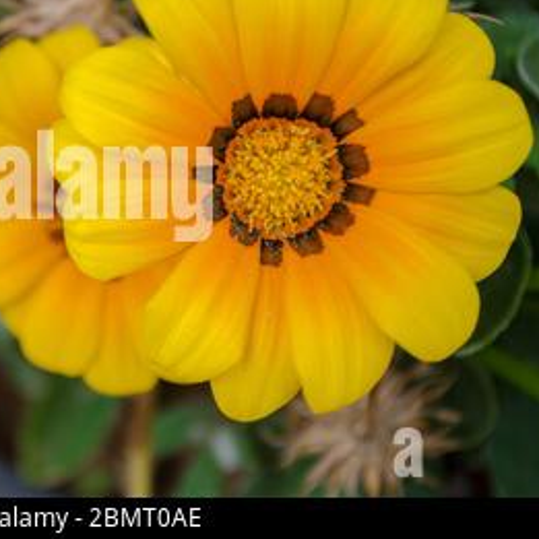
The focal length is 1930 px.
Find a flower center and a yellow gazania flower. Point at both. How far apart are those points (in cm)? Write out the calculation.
Flower center: pixel (288, 174), depth ≈ 32.1 cm
Yellow gazania flower: pixel (306, 172), depth ≈ 32.2 cm
Difference in the image plane ≈ 0.3 cm
Depth difference = 32.2 − 32.1 = 0.1 cm
Total distance = √(difference in the image plane² + depth difference²) = √(0.3² + 0.1²) = 0.3 cm
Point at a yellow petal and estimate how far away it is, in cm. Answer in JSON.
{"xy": [290, 13], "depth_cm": 30.1}
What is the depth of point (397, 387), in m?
0.368
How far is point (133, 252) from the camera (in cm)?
30.5
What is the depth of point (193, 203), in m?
0.315
